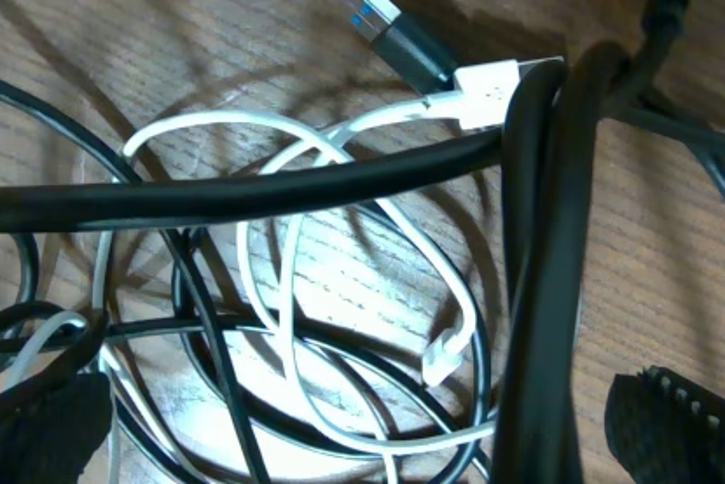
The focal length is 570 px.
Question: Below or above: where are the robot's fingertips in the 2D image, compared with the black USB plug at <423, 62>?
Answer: Below.

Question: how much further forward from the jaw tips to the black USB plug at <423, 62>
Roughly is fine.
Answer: About 2 in.

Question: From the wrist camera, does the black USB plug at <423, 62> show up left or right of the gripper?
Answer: Right.

